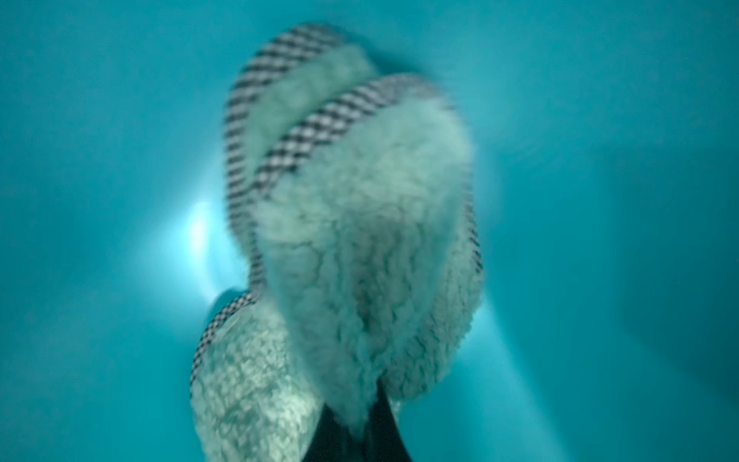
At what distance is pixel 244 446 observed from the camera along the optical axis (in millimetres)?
97

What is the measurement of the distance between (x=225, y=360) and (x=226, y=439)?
0.027 m

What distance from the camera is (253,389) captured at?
101 mm

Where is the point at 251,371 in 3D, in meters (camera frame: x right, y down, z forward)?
(-0.043, 0.053, 0.102)

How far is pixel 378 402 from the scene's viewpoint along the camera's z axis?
0.072m

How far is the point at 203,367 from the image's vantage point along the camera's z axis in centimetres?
11.0

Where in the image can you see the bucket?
[119,119]

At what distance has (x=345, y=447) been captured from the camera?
0.061 m

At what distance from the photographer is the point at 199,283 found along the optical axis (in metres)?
0.130

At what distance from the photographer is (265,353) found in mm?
102

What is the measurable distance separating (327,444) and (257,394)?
0.176 ft

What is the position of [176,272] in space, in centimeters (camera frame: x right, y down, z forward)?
(-8.9, 2.0, 12.5)

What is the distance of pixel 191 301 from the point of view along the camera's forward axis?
0.422 ft

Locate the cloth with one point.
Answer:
[359, 248]
